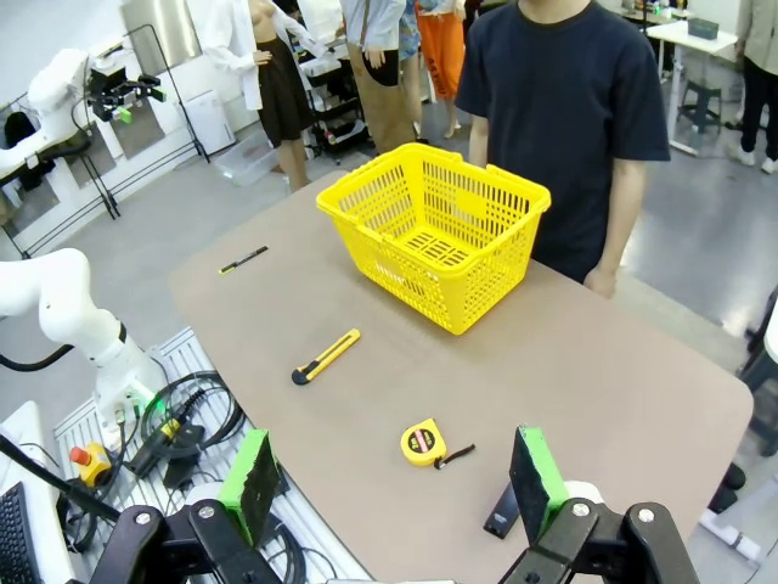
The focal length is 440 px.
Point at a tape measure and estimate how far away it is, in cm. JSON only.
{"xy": [426, 442], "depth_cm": 60.0}
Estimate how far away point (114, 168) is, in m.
3.61
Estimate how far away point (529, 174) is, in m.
0.85
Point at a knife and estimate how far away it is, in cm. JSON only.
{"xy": [325, 357], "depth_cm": 75.6}
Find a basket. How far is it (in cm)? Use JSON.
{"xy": [433, 231], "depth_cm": 93.8}
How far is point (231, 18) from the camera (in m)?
1.83
